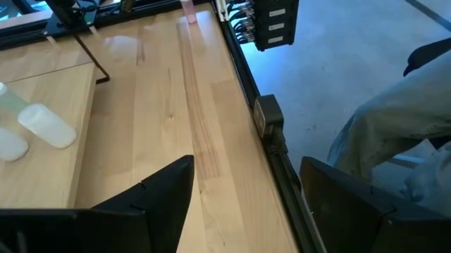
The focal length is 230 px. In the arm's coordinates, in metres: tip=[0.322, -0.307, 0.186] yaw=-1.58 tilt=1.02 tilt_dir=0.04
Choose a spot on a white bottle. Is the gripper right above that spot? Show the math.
White bottle: pixel (38, 119)
Where the gripper would land: (252, 247)
Gap right in the image ≈ -0.252 m
Gap up in the image ≈ 0.130 m
Image right, in the arm's axes = (cos(yaw), sin(yaw)) = (cos(-1.58), sin(-1.58)) = (-0.009, -1.000)
Image up, in the arm's axes = (-sin(yaw), cos(yaw)) = (1.000, -0.009)
Move = gap right × image right + gap up × image up = -0.252 × (-0.009, -1.000) + 0.130 × (1.000, -0.009) = (0.132, 0.251) m
New position = tip + move = (0.322, -0.307) + (0.132, 0.251) = (0.454, -0.056) m
Distance to move = √(0.132² + 0.251²) = 0.284 m
Lined up (within 0.02 m)? 0.284 ≥ 0.02, so no
